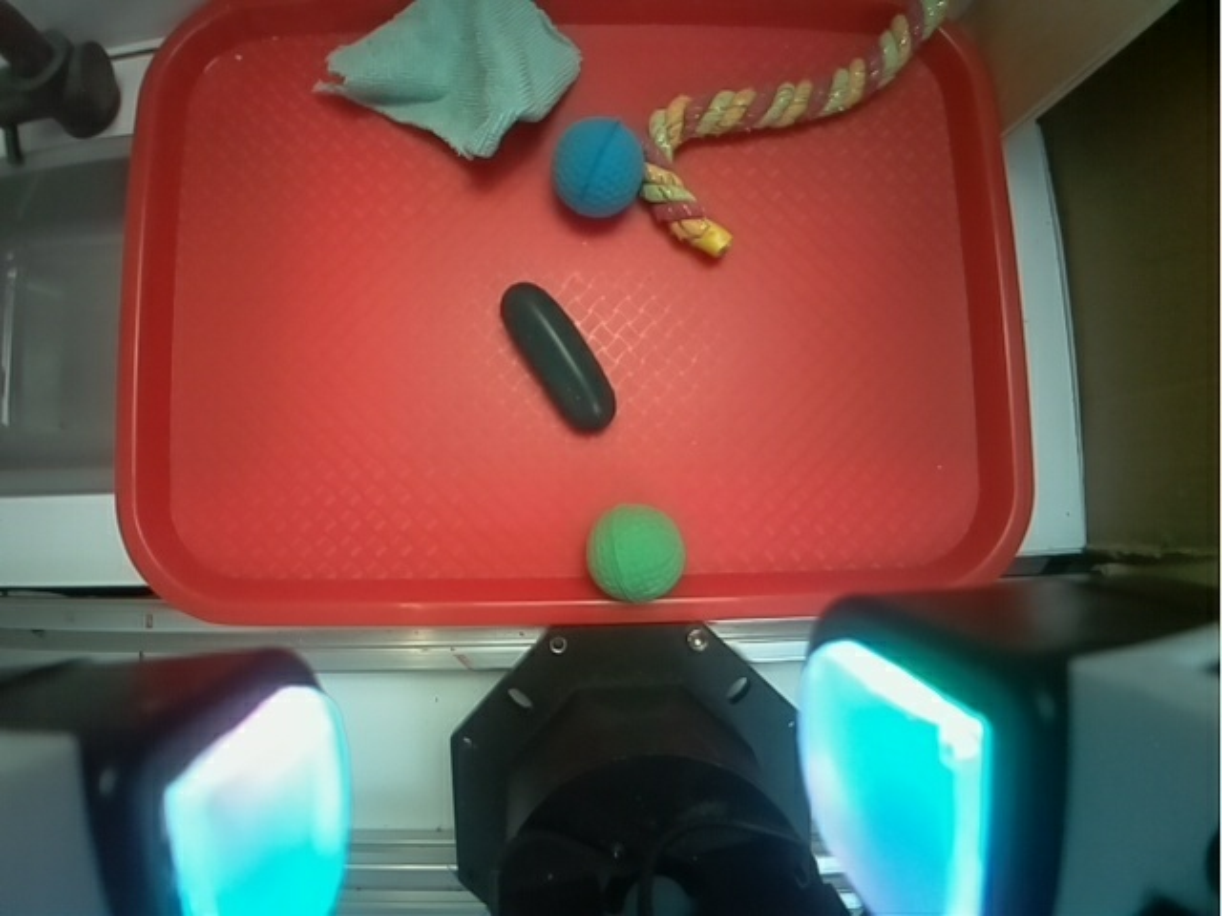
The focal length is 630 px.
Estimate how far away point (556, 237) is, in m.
0.291
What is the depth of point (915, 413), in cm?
28.8
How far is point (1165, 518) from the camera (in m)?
0.254
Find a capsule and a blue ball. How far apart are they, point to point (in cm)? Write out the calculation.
Capsule: pixel (558, 355), depth ≈ 26.5 cm
Blue ball: pixel (602, 166), depth ≈ 25.5 cm
Offset across the image ≈ 7.9 cm
Depth offset = 26.5 − 25.5 = 1.0 cm
Total distance = √(offset across the image² + depth offset²) = √(7.9² + 1.0²) = 8.0 cm
